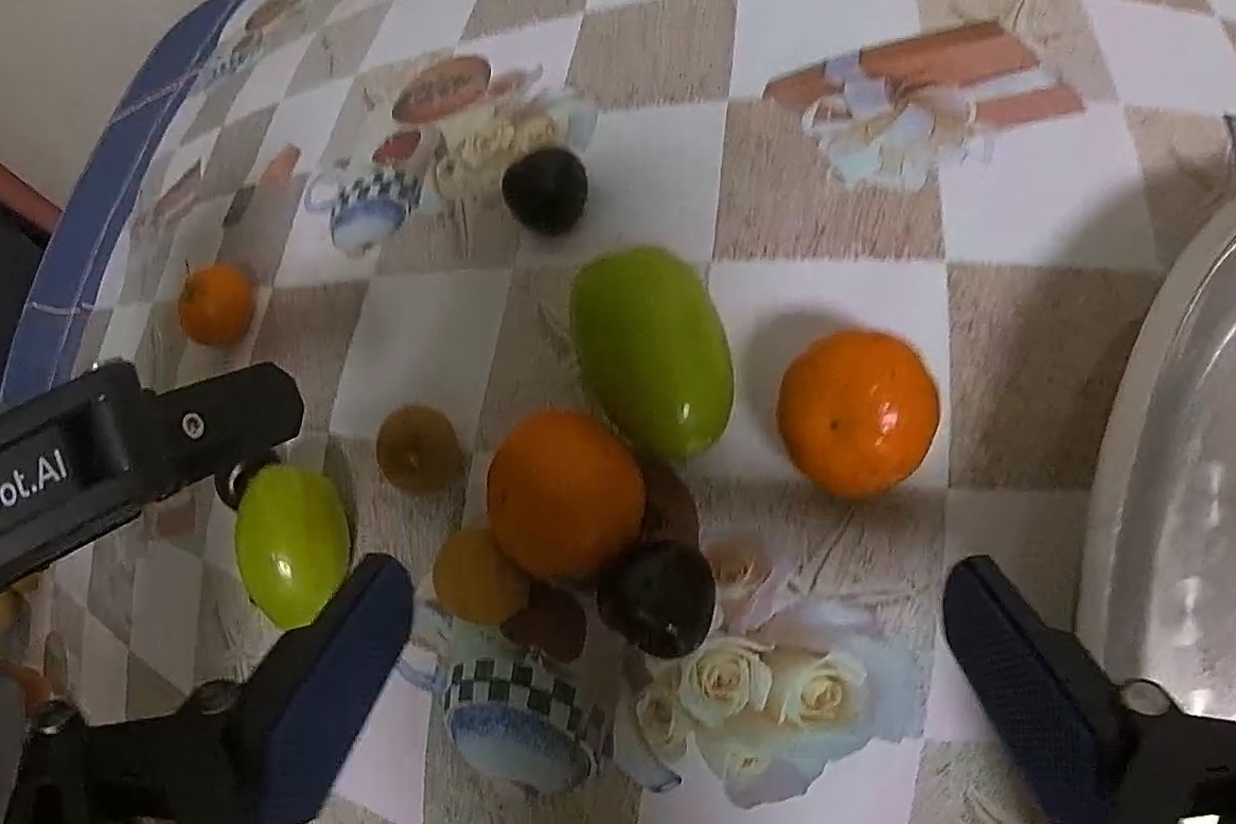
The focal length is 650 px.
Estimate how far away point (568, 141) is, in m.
0.216
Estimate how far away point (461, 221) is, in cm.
22.2
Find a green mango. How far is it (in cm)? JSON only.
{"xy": [649, 334], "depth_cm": 14.6}
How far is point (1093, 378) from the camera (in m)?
0.142
